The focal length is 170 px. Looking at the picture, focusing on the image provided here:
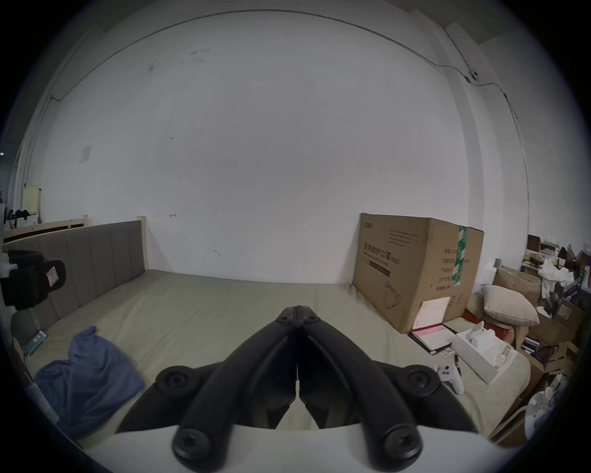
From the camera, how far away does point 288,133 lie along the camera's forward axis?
98.8 centimetres

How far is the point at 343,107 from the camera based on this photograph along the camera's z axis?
986mm

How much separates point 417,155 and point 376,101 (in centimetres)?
54.0

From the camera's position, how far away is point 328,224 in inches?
43.63

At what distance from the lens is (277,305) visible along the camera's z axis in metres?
0.804

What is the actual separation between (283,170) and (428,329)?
3.813 ft

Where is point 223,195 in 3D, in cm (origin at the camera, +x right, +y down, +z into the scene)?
(-44.1, -25.4, 100.2)

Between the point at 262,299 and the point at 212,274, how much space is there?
441 millimetres

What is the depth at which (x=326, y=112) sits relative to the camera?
98.5 centimetres

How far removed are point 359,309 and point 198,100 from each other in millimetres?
1682

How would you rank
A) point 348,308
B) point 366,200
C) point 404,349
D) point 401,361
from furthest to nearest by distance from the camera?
point 366,200, point 348,308, point 404,349, point 401,361

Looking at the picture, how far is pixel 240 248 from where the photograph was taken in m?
1.062

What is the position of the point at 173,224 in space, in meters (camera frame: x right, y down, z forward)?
(-0.810, -0.085, 0.982)

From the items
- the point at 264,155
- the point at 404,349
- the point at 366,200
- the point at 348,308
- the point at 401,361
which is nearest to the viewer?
the point at 401,361

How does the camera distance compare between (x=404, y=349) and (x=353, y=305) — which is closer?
(x=404, y=349)

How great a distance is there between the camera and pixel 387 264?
31.06 inches

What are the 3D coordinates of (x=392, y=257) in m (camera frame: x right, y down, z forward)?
(0.469, 0.102, 0.761)

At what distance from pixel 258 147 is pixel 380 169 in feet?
2.766

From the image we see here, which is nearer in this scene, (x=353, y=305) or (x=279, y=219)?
(x=353, y=305)

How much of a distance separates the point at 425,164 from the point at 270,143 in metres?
1.247

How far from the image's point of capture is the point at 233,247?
1.056 m

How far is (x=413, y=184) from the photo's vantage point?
3.715 feet

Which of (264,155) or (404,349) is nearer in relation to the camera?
(404,349)
